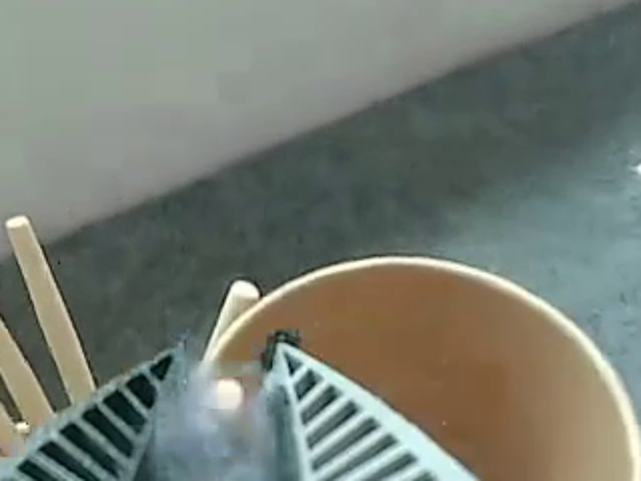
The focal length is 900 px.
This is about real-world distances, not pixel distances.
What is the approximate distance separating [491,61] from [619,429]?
0.418 meters

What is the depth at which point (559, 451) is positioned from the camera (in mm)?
166

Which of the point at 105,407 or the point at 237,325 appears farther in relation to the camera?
the point at 237,325

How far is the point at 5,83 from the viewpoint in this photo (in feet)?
1.183

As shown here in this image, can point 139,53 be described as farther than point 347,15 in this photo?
No

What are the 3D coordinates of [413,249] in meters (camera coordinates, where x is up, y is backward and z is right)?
(-0.004, -0.432, 0.043)

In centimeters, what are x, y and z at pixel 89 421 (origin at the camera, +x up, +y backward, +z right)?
(-2.4, -11.5, -3.0)

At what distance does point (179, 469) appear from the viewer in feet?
0.393

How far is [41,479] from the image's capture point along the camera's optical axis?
10.3 cm

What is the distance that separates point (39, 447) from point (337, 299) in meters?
0.080

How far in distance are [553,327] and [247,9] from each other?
289mm

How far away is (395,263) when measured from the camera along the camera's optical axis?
0.172 metres

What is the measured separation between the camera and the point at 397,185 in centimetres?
46.5

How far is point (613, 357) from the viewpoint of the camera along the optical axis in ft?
1.287

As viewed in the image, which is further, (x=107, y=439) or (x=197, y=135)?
(x=197, y=135)

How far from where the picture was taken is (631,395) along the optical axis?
380 mm

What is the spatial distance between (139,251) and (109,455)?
1.068 ft
